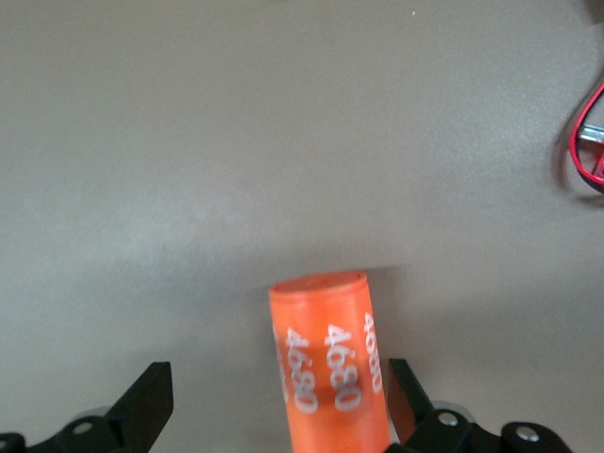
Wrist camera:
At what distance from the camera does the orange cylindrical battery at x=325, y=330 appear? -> 5.9 in.
